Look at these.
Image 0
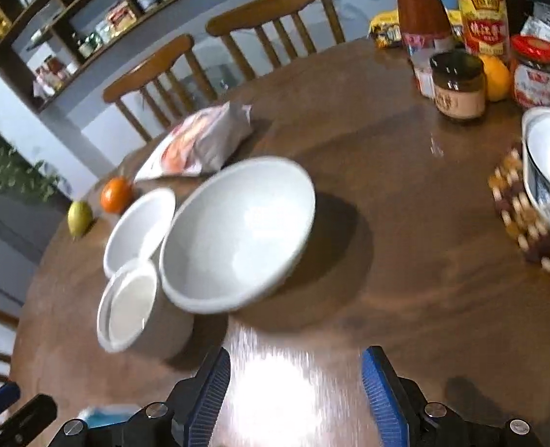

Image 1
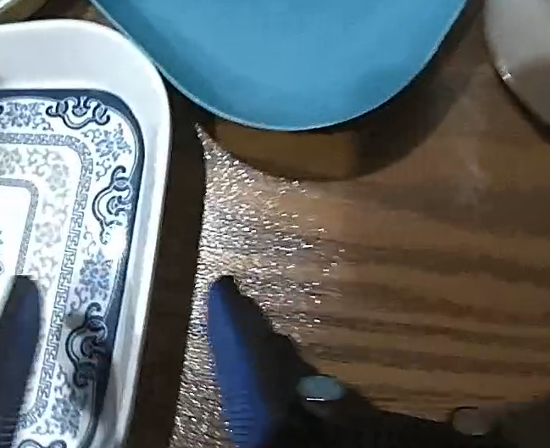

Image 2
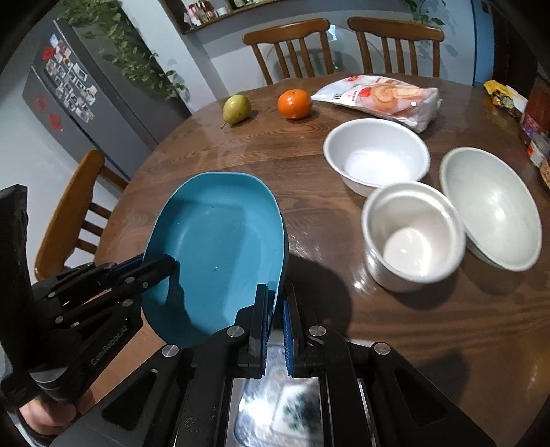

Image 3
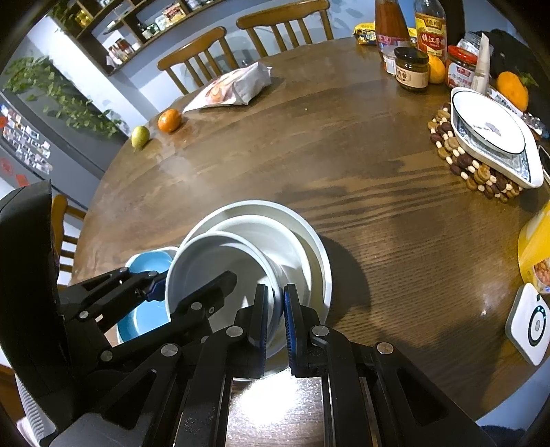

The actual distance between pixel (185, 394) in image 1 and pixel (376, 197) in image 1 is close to 0.072 m.
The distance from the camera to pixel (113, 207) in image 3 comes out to 0.411 m.
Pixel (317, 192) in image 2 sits 0.247 m from the camera.
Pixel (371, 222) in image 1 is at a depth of 0.141 m.
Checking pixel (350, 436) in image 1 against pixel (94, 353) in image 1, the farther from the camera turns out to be pixel (94, 353) in image 1.
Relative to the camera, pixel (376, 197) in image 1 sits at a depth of 0.143 m.
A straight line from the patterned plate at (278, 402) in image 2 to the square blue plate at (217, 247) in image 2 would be 0.146 m long.
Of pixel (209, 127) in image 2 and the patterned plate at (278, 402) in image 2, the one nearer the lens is the patterned plate at (278, 402) in image 2.
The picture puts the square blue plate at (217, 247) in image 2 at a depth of 0.158 m.
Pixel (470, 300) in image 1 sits 0.134 m from the camera.
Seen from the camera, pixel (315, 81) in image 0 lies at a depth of 0.462 m.
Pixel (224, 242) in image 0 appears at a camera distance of 0.284 m.
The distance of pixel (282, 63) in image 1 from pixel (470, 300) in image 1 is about 0.087 m.
